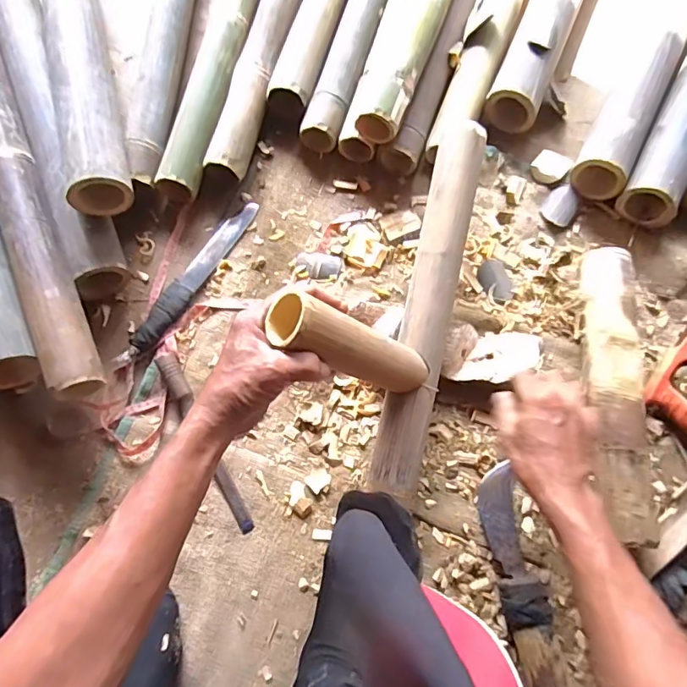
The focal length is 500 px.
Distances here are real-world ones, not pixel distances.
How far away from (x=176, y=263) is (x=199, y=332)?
11.0 cm

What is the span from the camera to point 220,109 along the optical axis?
69.9 centimetres

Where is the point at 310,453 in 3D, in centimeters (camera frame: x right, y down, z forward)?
(-4.2, 13.7, 62.5)

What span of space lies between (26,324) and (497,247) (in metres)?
0.59

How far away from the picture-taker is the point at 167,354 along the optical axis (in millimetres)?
640

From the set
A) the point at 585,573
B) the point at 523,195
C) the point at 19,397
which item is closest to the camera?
the point at 585,573

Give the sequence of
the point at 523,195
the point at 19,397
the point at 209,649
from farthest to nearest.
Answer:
the point at 523,195 → the point at 19,397 → the point at 209,649

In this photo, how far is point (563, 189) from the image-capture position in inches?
27.61

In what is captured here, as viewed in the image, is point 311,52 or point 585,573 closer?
point 585,573

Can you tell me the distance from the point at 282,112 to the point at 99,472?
53.6 centimetres

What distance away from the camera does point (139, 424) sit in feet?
2.09

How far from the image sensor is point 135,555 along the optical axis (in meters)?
0.35

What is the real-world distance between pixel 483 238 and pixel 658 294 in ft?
0.79

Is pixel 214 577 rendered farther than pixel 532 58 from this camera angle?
No

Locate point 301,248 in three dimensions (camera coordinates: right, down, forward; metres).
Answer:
(-0.058, -0.132, 0.697)

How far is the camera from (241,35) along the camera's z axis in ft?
2.37

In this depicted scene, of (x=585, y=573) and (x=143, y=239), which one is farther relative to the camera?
(x=143, y=239)

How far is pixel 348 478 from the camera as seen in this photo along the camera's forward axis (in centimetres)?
61.5

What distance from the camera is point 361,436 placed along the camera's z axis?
62.7cm

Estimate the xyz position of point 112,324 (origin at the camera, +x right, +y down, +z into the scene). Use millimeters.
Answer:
(-311, -26, 675)

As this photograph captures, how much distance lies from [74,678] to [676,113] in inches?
34.64

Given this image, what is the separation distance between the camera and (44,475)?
624 mm

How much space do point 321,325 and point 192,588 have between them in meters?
0.37
